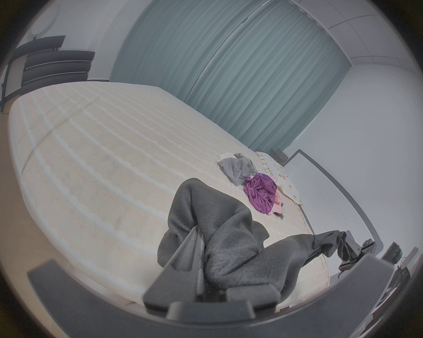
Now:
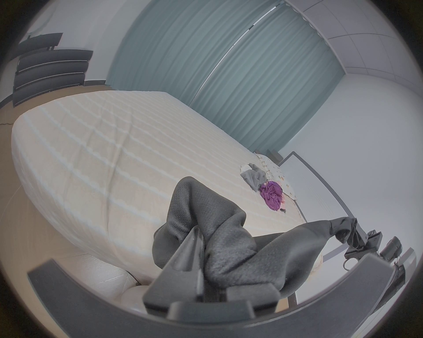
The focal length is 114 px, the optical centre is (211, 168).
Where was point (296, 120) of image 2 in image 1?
[302, 116]
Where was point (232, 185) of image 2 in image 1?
[193, 170]
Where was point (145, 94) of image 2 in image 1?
[130, 85]
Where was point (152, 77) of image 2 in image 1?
[149, 75]
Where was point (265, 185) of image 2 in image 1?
[251, 178]
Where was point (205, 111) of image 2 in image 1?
[201, 107]
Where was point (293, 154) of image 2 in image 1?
[298, 152]
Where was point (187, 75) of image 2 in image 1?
[182, 71]
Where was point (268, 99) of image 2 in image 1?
[269, 92]
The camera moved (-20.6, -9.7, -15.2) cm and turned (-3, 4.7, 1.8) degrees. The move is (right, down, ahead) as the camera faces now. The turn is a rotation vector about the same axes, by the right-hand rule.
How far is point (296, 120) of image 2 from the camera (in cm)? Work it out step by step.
Same point in image 1: (302, 116)
Lens distortion: too large to triangulate
Estimated depth ~ 157.0 cm
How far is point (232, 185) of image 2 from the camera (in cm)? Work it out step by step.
Same point in image 1: (193, 170)
Lens distortion: small
Without the rotation = (193, 170) rotated by (3, -4.7, -1.8) degrees = (183, 165)
Disparity in x = 183 - 232 = -49 px
Pixels from centre = 183 - 211 = -28 px
Depth = (focal length * move right - pixels from centre * move ahead) / disparity = (114 * (-20.6) - (-28) * (-15.2)) / (-49) = (-2348.4 - 425.6) / (-49) = -2774 / (-49) = 56.6 cm
